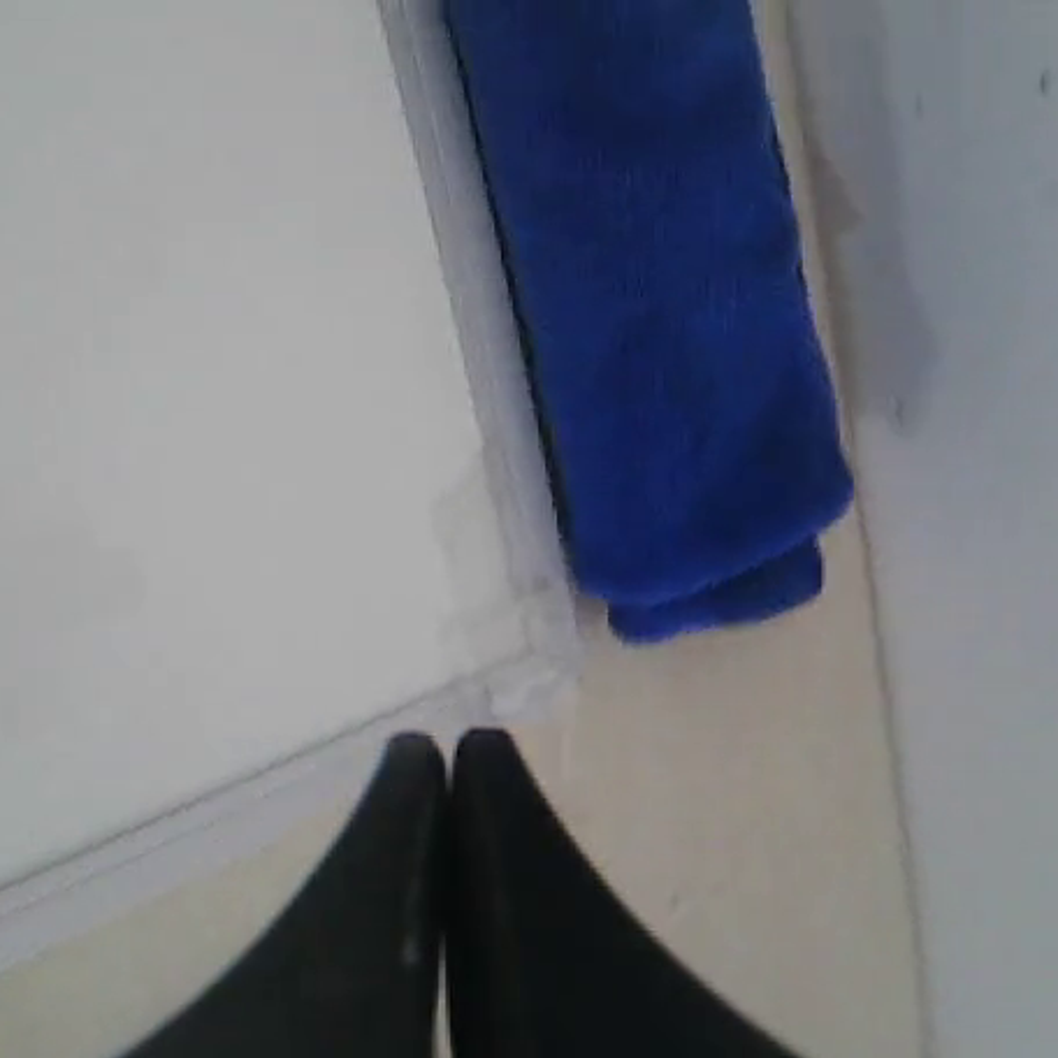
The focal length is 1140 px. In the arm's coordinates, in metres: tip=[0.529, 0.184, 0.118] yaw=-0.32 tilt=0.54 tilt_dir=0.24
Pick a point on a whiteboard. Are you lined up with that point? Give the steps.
Whiteboard: at (117, 474)
Going straight down, the gripper lands at: (164, 619)
Offset right in the image ≈ -0.009 m
Offset up in the image ≈ 0.030 m
Image right, in the arm's axes = (cos(yaw), sin(yaw)) = (cos(-0.32), sin(-0.32)) = (0.949, -0.315)
Image up, in the arm's axes = (-sin(yaw), cos(yaw)) = (0.315, 0.949)
Move = offset right × image right + offset up × image up = -0.009 × (0.949, -0.315) + 0.030 × (0.315, 0.949) = (0.001, 0.031) m
Target = tip + move = (0.529, 0.184) + (0.001, 0.031) = (0.530, 0.215) m
Length of the move = √(0.001² + 0.031²) = 0.031 m
Lined up (within 0.02 m)? 0.031 ≥ 0.02, so no
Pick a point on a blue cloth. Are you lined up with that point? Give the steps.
Blue cloth: at (620, 110)
Going straight down, the gripper lands at: (164, 619)
Offset right in the image ≈ 0.085 m
Offset up in the image ≈ 0.105 m
Image right, in the arm's axes = (cos(yaw), sin(yaw)) = (cos(-0.32), sin(-0.32)) = (0.949, -0.315)
Image up, in the arm's axes = (-sin(yaw), cos(yaw)) = (0.315, 0.949)
Move = offset right × image right + offset up × image up = 0.085 × (0.949, -0.315) + 0.105 × (0.315, 0.949) = (0.114, 0.073) m
Target = tip + move = (0.529, 0.184) + (0.114, 0.073) = (0.643, 0.257) m
Length of the move = √(0.114² + 0.073²) = 0.135 m
Lined up (within 0.02 m)? 0.135 ≥ 0.02, so no
